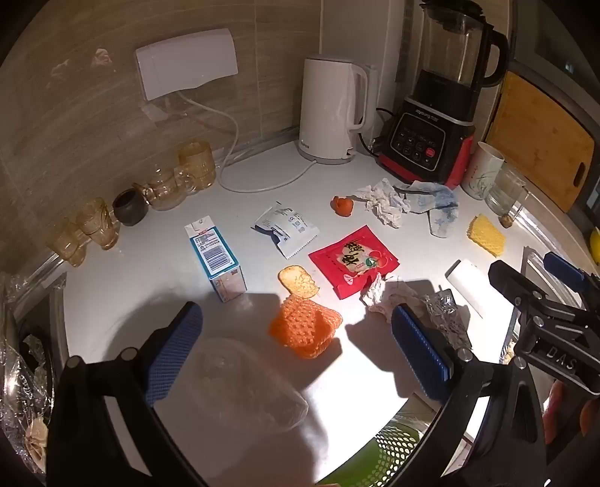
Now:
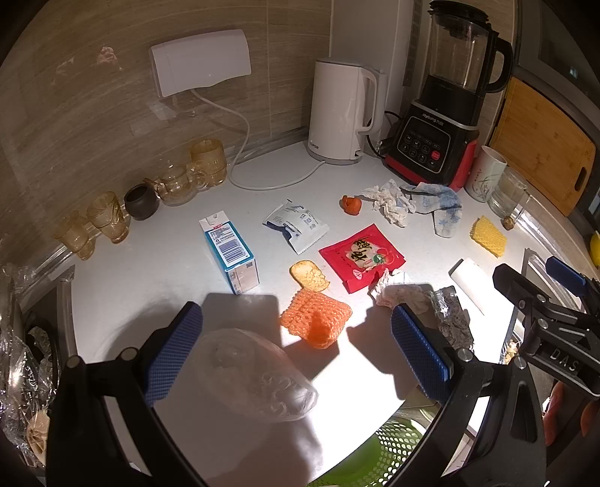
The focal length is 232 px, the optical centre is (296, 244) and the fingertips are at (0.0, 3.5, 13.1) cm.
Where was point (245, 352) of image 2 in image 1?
[233, 363]
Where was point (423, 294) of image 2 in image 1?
[418, 298]
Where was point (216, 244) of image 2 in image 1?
[200, 250]
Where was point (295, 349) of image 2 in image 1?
[283, 359]
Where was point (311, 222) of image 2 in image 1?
[300, 225]
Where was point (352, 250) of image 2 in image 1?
[343, 253]
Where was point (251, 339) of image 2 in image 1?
[238, 349]
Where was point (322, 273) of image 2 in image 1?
[312, 278]
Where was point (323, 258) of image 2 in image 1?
[313, 263]
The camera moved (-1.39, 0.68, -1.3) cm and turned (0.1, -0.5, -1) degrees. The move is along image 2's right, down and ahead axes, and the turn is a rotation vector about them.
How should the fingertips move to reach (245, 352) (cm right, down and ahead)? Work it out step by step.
Same point in image 1: (233, 363)
Lens distortion: too large to triangulate
Depth by eye ≈ 25.9 cm
Right of the camera ≈ -6.3 cm
Down from the camera ≈ 13.4 cm
Offset = (right, down, depth) - fingertips = (-6.3, 13.4, 25.9) - (0.0, 3.5, 13.1) = (-6.3, 9.9, 12.8) cm
Between the fingers? no
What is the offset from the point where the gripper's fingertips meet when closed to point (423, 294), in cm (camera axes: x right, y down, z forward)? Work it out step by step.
Same point in image 1: (418, 298)
Lens distortion: too large to triangulate
Depth by eye ≈ 29.7 cm
Right of the camera ≈ 18.7 cm
Down from the camera ≈ 7.4 cm
Offset = (right, down, depth) - fingertips = (18.7, 7.4, 29.7) - (0.0, 3.5, 13.1) = (18.7, 3.9, 16.6) cm
Between the fingers? no
